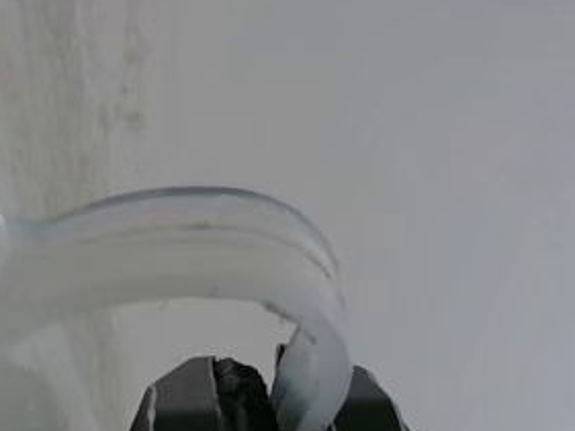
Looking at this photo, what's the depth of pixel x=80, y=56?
20.9 inches

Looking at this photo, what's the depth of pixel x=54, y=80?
21.2 inches

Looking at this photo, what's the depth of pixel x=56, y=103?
21.4 inches

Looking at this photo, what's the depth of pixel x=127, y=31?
20.5 inches

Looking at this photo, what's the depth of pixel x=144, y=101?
21.3 inches

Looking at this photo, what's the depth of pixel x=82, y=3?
20.2 inches

